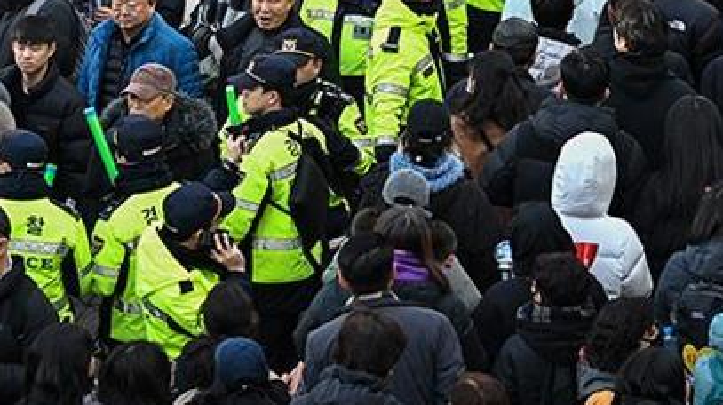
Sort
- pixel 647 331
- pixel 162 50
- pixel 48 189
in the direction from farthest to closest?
1. pixel 162 50
2. pixel 48 189
3. pixel 647 331

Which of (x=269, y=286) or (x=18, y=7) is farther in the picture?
(x=18, y=7)

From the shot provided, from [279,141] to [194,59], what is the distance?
371 cm

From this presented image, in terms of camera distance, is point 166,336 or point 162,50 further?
point 162,50

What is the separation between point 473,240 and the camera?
712 inches

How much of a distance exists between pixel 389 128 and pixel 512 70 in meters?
1.18

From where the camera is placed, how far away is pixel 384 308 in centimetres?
1609

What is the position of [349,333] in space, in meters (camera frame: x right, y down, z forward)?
(-0.04, 0.40, 14.70)

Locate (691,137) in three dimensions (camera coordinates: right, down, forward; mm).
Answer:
(1283, -252, 18521)

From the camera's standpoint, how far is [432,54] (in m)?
21.5

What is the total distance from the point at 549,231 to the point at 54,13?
23.3 ft

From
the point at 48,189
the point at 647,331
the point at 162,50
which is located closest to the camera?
the point at 647,331

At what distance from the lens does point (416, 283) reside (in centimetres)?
1663

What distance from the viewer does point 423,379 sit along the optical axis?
15.9m

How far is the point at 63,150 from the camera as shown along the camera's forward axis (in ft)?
69.4

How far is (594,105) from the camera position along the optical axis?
18784mm

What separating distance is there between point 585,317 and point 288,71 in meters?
3.45

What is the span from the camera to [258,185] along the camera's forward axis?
1853 centimetres

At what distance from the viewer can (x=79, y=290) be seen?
1839 centimetres

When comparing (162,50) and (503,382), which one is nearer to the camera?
(503,382)

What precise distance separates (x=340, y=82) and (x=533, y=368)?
6.79m

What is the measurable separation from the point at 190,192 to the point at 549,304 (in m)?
2.23

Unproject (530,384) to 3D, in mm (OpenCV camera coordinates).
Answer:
(559, 603, 15811)
